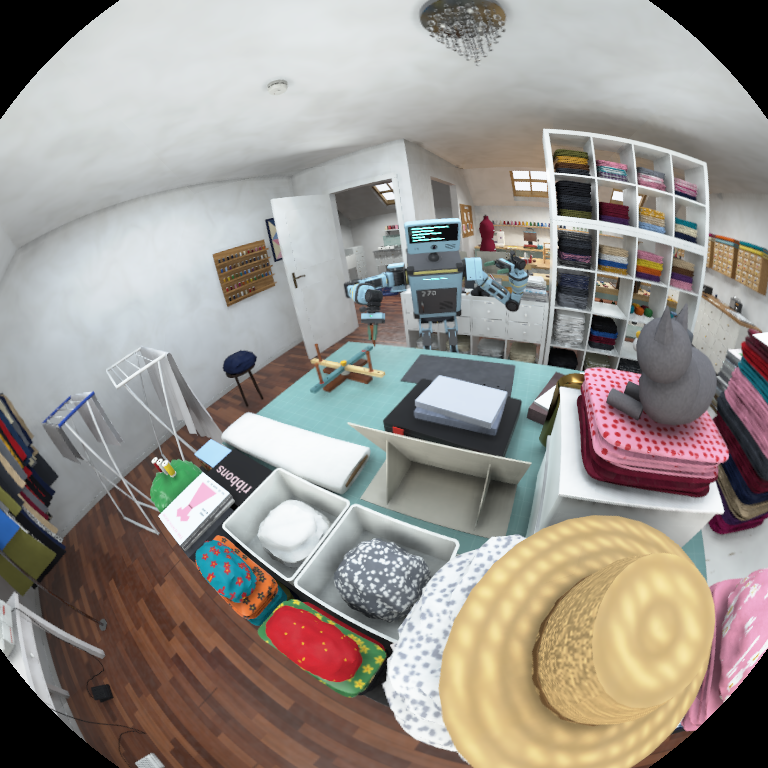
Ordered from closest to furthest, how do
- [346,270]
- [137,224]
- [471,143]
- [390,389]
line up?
[390,389]
[137,224]
[471,143]
[346,270]

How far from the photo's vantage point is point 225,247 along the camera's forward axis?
2678mm

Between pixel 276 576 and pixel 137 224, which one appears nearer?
pixel 276 576

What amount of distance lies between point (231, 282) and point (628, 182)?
415.2cm

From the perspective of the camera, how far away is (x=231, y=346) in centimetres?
306.5

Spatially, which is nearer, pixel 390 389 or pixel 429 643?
pixel 429 643

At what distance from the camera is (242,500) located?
69.8 cm

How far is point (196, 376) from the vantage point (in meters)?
2.698

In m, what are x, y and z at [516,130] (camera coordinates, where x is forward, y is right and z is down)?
(1.862, 1.398, -2.674)

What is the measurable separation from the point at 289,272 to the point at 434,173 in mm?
2466

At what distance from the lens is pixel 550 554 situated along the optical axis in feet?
0.797

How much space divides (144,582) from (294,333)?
359.6 centimetres

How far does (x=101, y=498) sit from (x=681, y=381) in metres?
3.789

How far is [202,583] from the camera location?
113.8 centimetres

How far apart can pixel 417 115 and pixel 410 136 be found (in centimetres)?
69.4

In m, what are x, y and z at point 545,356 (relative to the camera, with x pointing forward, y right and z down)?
(2.271, 1.476, -0.251)

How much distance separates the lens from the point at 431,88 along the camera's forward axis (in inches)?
45.23

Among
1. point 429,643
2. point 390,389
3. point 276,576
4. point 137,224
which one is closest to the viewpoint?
point 429,643

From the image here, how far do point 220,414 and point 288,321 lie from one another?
171.4 centimetres

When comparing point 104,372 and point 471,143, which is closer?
point 104,372

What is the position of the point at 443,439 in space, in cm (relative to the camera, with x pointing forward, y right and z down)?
(83.9, 18.3, 17.1)

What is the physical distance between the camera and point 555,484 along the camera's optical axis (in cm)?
42.0

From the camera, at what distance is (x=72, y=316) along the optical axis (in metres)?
1.327
